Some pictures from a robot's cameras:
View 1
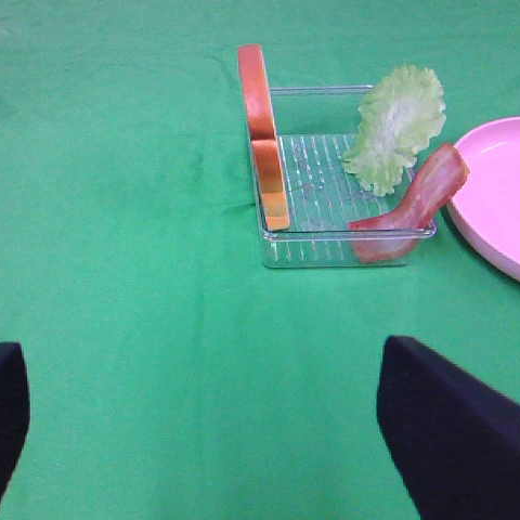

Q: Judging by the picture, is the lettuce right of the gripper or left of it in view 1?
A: right
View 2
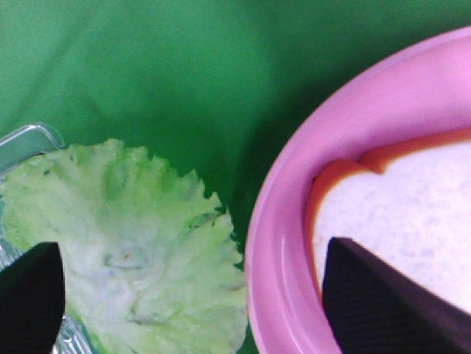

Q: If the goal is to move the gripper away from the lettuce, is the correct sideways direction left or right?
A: right
